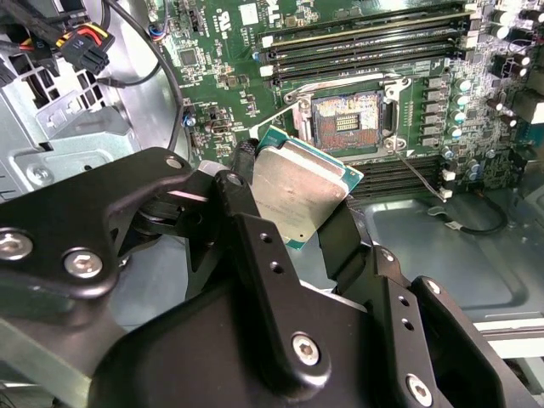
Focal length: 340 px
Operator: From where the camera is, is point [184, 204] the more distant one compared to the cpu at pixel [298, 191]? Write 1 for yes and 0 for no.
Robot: 0
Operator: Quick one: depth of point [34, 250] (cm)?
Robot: 6.1 cm
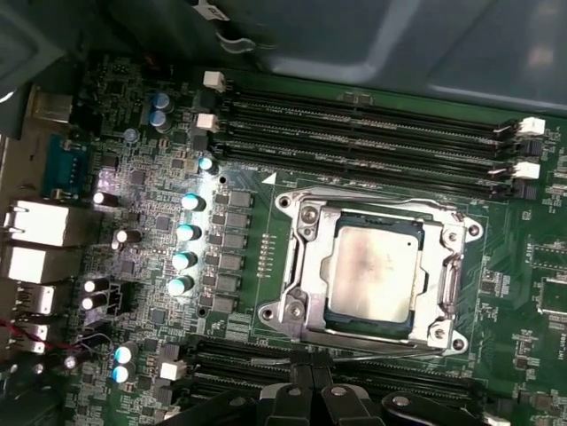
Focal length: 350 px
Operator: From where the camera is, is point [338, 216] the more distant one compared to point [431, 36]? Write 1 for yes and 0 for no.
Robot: 1
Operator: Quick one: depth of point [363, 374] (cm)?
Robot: 16.7 cm
